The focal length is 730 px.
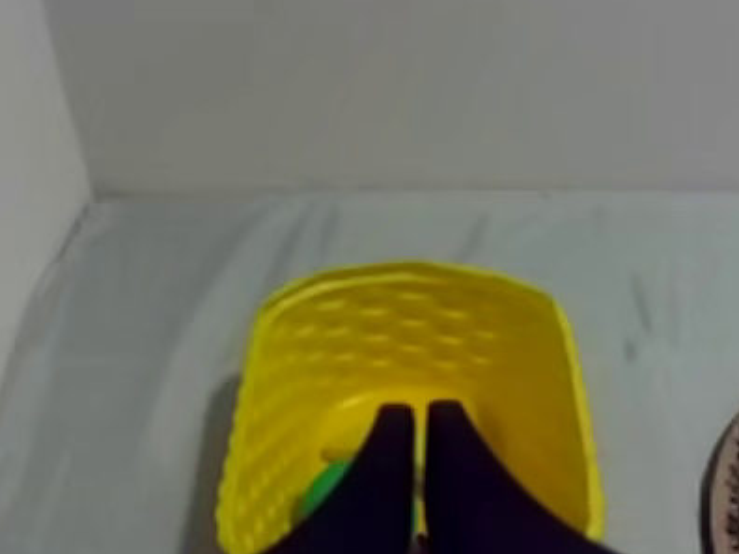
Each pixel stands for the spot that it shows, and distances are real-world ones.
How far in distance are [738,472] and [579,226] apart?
0.286 meters

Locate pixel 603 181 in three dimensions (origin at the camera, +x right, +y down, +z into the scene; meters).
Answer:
(0.229, -0.093, 0.678)

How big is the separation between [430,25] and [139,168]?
1.073 ft

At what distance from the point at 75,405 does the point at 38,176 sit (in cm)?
22.5

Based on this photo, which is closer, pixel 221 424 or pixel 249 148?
pixel 221 424

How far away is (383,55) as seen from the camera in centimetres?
61.6

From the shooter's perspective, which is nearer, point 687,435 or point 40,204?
point 687,435

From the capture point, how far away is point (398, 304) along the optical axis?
1.547 feet

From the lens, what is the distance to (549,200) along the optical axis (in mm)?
674

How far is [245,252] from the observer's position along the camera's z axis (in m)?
0.648

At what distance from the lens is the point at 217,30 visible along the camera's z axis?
2.007 feet

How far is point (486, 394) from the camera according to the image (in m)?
0.488

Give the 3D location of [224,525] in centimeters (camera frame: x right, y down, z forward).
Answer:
(-7.0, 11.9, 32.8)

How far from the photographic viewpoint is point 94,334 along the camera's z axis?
0.579 m

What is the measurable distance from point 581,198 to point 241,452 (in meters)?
0.442

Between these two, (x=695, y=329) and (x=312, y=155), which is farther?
(x=312, y=155)

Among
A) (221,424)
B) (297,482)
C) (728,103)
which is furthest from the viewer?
(728,103)

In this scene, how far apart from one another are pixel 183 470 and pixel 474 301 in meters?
0.230

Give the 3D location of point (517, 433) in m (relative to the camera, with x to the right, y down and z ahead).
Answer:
(0.095, 0.102, 0.453)

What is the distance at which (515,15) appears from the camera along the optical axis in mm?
583

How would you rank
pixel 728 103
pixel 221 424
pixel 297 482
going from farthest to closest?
pixel 728 103
pixel 221 424
pixel 297 482

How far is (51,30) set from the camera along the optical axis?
612mm

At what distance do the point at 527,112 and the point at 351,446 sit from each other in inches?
13.60
